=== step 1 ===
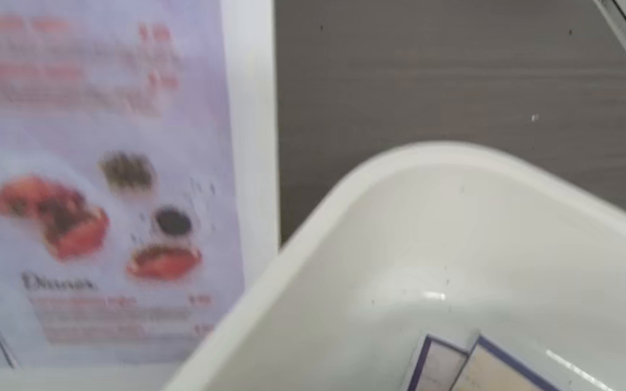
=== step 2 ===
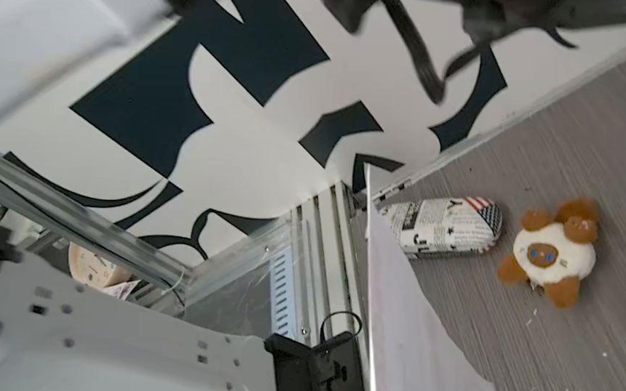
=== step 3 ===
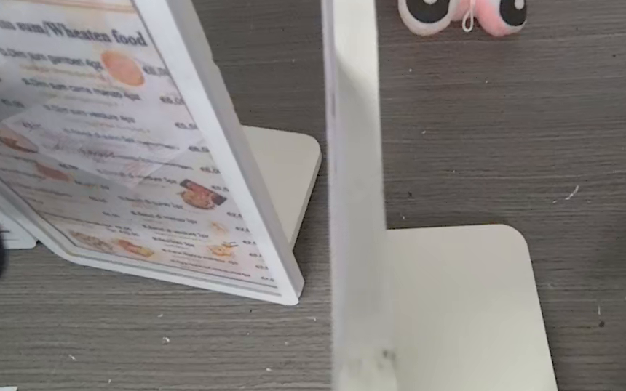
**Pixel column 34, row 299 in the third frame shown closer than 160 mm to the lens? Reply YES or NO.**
NO

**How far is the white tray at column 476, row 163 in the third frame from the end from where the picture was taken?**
Its depth is about 157 mm.

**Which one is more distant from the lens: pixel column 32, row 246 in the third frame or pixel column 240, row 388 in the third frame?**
I'd go with pixel column 32, row 246 in the third frame.

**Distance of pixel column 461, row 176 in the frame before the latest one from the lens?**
That's 575 mm.

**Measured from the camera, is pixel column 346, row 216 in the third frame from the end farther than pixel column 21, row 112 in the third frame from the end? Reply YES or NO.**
YES

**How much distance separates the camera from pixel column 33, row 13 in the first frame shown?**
Approximately 106 mm.

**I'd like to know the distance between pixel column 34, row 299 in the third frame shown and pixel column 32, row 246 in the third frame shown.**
Best guess: 33 mm.

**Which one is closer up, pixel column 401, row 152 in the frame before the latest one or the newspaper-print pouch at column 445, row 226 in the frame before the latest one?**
I'd say the newspaper-print pouch at column 445, row 226 in the frame before the latest one.

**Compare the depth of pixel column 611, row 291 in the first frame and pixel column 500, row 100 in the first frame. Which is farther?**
The more distant is pixel column 500, row 100 in the first frame.

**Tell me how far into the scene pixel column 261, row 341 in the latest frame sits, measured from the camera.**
302 mm or so.

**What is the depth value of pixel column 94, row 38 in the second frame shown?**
Around 177 mm.

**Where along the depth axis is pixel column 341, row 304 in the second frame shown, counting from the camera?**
About 585 mm from the camera.

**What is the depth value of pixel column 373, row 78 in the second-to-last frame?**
That's 586 mm.

